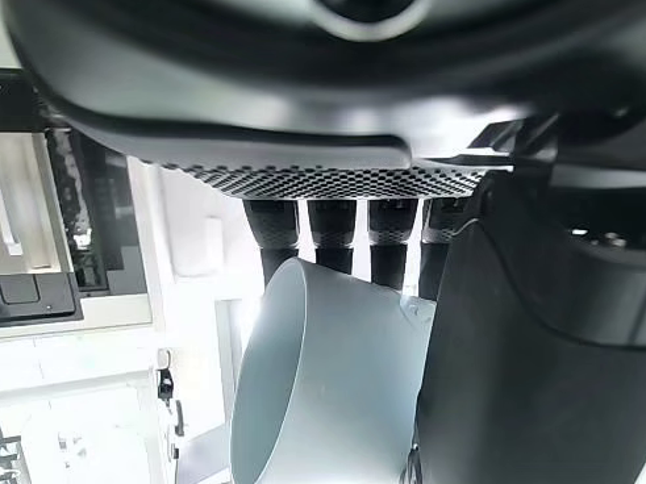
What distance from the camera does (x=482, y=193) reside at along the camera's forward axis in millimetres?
63

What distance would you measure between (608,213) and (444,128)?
0.027 metres

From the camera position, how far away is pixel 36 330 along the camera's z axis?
120.7 cm

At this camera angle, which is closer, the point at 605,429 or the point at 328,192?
the point at 605,429

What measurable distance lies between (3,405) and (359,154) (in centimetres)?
153.0

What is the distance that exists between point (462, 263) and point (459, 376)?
0.068 feet

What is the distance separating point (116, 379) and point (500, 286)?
1419mm

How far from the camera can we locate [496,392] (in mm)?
61

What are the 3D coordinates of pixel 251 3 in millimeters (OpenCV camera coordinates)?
(-8, -27, 50)

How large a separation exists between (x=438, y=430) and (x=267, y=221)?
94mm

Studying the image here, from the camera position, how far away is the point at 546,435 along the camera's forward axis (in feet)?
0.187

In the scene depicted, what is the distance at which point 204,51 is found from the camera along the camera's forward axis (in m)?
0.054

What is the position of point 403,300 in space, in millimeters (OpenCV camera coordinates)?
(23, 17, 110)

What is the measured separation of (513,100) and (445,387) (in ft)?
0.169

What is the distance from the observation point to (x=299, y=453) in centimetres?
9.0

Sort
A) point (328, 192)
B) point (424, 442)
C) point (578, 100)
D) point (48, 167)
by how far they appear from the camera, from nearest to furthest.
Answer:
point (578, 100)
point (424, 442)
point (328, 192)
point (48, 167)

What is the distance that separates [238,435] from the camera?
135 millimetres

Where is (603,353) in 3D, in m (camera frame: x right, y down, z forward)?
(0.039, 0.016, 0.051)

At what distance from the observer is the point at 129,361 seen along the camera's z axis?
1291 mm

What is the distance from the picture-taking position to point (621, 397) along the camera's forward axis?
0.171 ft

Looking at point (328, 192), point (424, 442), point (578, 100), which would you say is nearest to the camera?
point (578, 100)

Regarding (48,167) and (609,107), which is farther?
(48,167)

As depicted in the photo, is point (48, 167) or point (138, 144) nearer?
point (138, 144)
